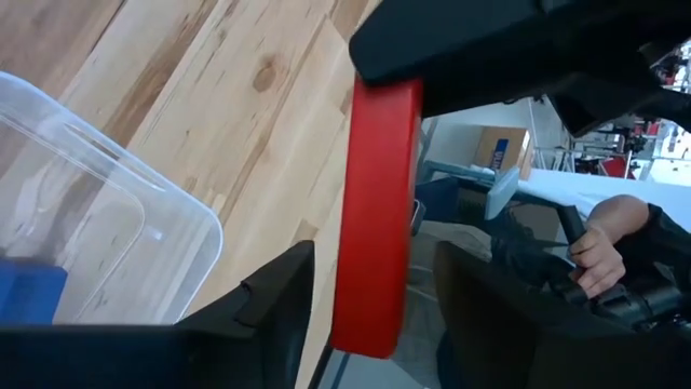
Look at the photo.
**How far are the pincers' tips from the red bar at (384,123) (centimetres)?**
4.2 cm.

